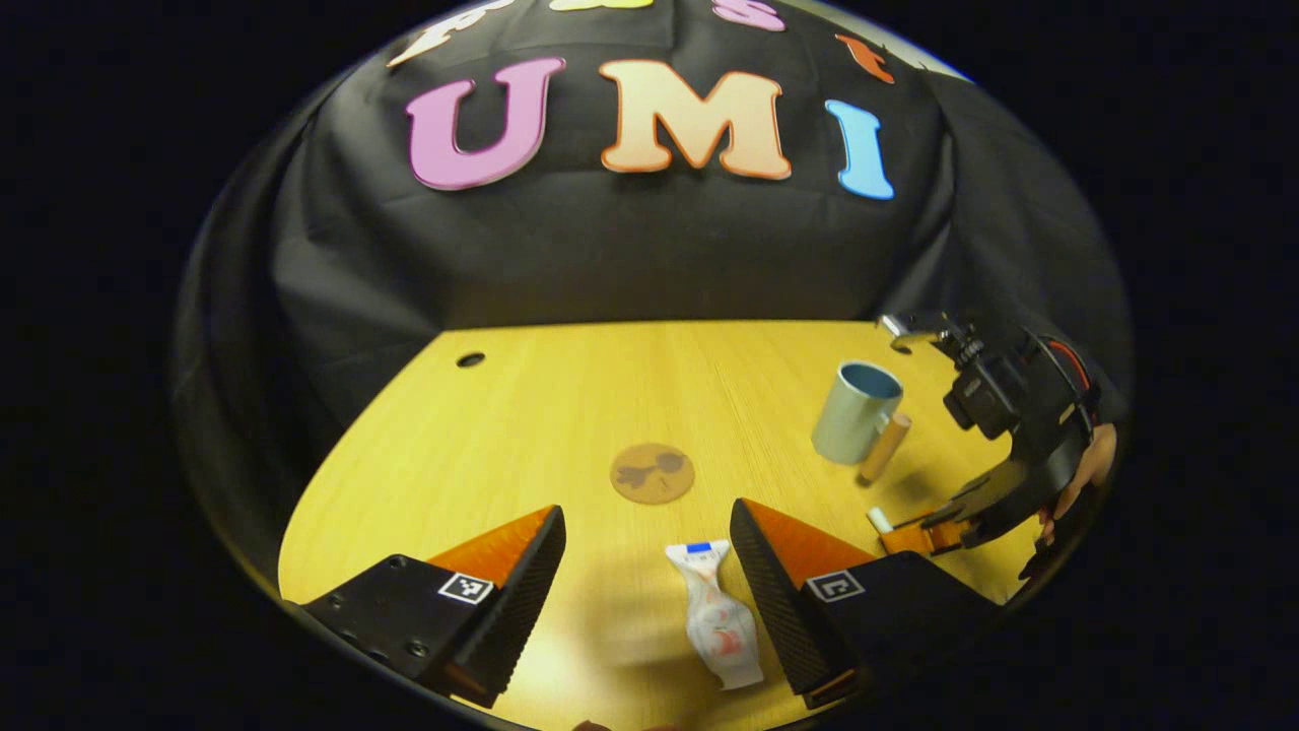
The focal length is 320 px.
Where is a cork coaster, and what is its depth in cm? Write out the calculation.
Pixel: (652, 473)
Opposite edges: (610, 474), (693, 474)
Size in pixels = 693 − 610 = 83 px
Real size ≈ 7.3 cm
Distance from the camera = focal length × real size ÷ size in pixels = 320 × 7.3 ÷ 83 = 28.1 cm
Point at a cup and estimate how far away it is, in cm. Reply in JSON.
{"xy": [864, 399], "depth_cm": 22.5}
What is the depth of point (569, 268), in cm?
54.6
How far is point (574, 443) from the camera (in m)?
0.32
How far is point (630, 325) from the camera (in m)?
0.60
